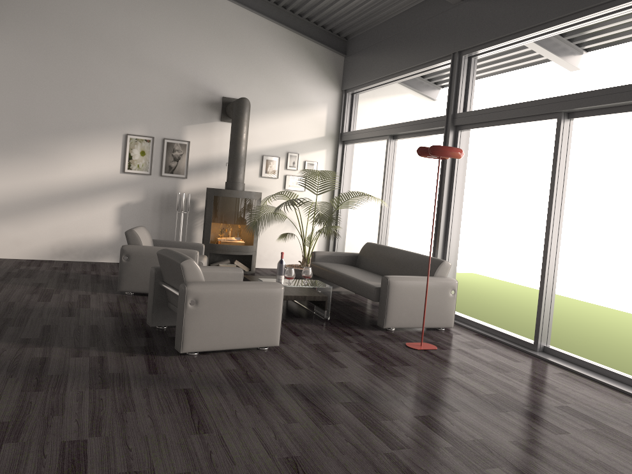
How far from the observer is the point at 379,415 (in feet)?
11.2

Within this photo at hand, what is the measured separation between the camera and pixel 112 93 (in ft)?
26.9

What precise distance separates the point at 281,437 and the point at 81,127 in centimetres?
657

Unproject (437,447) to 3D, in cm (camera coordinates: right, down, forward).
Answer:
(64, 111, 304)

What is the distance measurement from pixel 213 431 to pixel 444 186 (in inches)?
175

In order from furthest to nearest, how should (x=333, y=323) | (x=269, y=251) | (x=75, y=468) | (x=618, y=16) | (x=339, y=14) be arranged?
(x=269, y=251) → (x=339, y=14) → (x=618, y=16) → (x=333, y=323) → (x=75, y=468)

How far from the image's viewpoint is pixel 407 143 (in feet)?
33.0

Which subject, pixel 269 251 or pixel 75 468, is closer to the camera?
pixel 75 468

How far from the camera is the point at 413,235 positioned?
10.3 meters

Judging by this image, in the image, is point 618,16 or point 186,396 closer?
point 186,396

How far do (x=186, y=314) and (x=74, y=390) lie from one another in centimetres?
98

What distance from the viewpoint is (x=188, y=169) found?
28.6 ft

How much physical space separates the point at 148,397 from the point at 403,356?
2.21 meters

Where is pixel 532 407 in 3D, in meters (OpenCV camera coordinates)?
(1.43, 1.13, 3.79)

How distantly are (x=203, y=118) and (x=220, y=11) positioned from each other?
5.51 ft

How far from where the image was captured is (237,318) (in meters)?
4.35

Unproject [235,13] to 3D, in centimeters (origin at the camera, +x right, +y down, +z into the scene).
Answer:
(-125, -350, 872)

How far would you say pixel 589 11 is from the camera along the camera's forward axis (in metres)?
4.78

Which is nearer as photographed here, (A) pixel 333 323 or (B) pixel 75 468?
(B) pixel 75 468

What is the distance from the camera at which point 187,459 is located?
266 cm

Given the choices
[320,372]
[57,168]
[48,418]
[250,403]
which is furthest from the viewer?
[57,168]

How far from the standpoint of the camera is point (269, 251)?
9317 mm

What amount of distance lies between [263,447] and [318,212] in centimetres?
688
